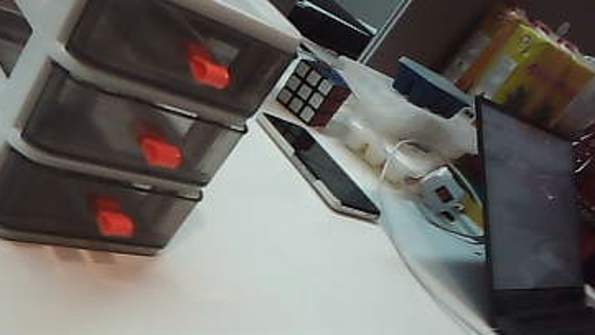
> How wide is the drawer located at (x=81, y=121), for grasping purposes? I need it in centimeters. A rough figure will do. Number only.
4
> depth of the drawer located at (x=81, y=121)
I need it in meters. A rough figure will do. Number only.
0.37
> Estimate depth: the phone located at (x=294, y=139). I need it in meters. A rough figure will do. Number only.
0.81
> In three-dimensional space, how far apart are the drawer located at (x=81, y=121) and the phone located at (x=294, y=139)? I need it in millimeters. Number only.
471
